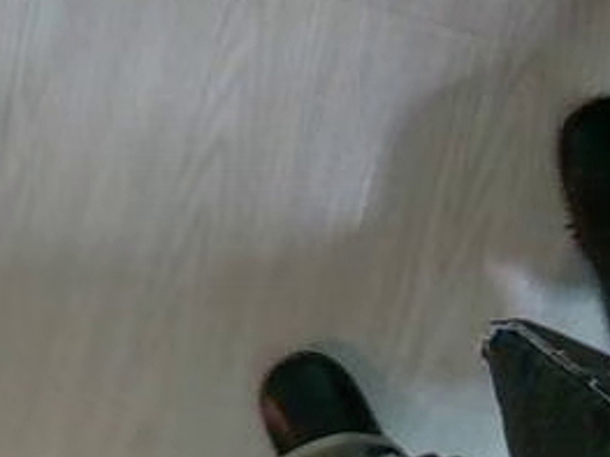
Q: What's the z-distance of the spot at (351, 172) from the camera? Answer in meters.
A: 0.643 m
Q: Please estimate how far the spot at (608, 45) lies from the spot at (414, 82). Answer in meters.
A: 0.129 m
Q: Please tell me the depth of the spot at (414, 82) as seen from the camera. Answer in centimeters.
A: 64.4 cm
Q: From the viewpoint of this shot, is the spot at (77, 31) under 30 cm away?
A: no
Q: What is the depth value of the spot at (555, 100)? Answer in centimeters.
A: 65.2 cm
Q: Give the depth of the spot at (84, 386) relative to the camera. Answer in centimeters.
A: 63.4 cm
